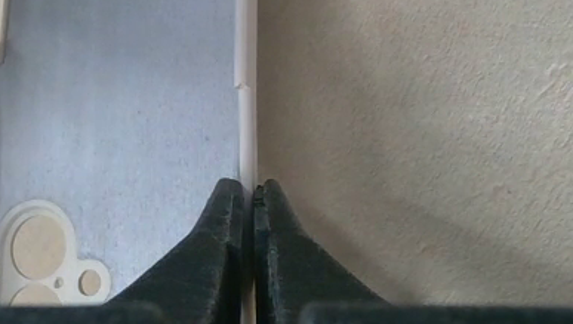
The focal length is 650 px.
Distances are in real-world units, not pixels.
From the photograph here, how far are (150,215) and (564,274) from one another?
0.314ft

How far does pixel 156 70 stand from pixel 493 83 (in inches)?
3.28

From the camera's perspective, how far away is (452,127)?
0.16 m

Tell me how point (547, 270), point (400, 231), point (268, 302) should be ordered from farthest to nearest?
point (400, 231)
point (547, 270)
point (268, 302)

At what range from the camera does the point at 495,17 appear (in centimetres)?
15.3

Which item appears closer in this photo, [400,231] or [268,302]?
[268,302]

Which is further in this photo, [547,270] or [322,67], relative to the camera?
[322,67]

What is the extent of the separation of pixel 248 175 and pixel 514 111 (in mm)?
64

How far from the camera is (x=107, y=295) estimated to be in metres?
0.16

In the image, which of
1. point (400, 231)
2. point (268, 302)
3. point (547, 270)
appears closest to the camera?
point (268, 302)

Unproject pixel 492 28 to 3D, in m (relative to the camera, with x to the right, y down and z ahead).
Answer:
(0.049, -0.032, 0.154)

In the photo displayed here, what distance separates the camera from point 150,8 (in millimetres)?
167

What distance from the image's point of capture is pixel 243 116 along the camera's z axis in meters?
0.15

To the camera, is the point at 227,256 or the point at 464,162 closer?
the point at 227,256

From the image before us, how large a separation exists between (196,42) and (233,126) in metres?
0.03

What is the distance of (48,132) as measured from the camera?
167 millimetres

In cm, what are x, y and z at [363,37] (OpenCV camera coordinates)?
(2.1, -3.4, 17.4)

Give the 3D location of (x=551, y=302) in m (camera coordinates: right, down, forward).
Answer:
(0.059, 0.031, 0.147)

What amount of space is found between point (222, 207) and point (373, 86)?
68 millimetres

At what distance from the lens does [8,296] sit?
0.16m

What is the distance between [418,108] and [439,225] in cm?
3.0

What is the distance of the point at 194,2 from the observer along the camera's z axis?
0.541 feet

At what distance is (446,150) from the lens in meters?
0.16
